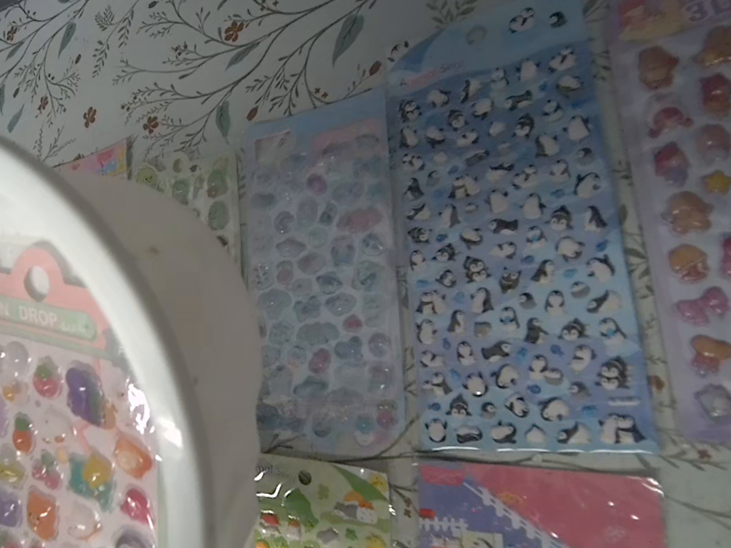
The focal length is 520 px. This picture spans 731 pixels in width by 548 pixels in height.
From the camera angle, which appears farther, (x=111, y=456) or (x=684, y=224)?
(x=684, y=224)

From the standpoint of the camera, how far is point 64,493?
132mm

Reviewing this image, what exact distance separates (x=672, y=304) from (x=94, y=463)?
0.833ft

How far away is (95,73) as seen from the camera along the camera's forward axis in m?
0.421

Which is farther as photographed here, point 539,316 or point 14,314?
point 539,316

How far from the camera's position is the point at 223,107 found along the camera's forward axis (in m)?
0.373

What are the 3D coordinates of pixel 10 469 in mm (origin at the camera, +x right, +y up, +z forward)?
(-108, -57, 134)

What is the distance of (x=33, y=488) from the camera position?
134 mm

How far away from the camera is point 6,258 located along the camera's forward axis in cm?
12.3

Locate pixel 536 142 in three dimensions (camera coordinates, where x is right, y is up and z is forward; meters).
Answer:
(0.080, 0.061, 0.309)

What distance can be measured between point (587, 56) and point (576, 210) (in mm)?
73

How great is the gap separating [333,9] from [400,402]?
24.0 cm

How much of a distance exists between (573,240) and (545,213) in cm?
1.9

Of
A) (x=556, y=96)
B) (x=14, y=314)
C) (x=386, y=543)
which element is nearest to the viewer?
(x=14, y=314)

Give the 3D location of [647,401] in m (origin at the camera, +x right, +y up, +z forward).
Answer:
(0.115, -0.053, 0.271)

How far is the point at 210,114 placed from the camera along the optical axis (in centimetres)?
37.5

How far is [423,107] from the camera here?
1.080 ft

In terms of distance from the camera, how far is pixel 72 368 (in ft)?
0.412

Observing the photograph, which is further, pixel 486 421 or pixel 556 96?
pixel 556 96

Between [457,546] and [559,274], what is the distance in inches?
5.25

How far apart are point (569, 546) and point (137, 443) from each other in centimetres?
21.7

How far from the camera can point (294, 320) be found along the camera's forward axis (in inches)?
12.75

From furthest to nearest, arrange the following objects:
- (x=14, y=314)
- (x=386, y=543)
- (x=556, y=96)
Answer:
(x=556, y=96) → (x=386, y=543) → (x=14, y=314)
